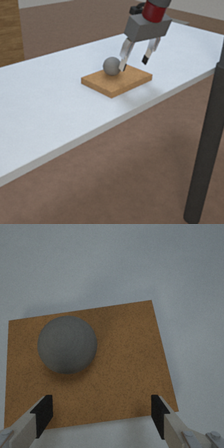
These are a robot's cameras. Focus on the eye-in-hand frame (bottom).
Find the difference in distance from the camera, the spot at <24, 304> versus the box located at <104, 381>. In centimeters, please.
Close to 6.0 centimeters.
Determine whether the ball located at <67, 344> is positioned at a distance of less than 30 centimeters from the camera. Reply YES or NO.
YES
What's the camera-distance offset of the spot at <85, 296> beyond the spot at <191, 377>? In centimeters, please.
3.8 centimeters behind.
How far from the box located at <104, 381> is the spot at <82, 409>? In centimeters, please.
~4.2 centimeters
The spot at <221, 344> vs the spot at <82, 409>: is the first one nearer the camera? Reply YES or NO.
NO
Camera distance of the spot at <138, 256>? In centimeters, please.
28.9 centimeters, roughly.
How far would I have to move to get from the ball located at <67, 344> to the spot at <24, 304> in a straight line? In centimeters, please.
16.5 centimeters or so.
